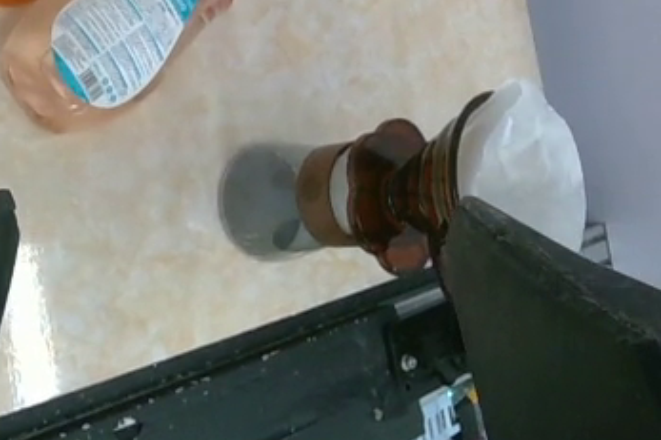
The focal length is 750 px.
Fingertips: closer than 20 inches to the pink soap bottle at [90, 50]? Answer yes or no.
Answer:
Yes
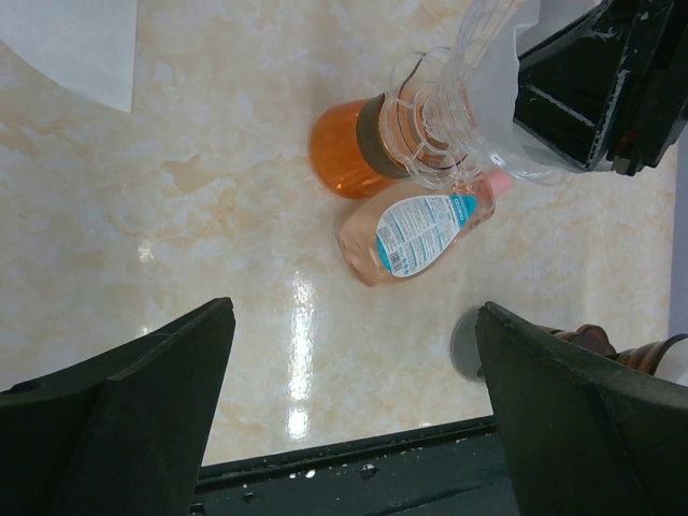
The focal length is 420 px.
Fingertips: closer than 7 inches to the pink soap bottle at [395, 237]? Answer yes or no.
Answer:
No
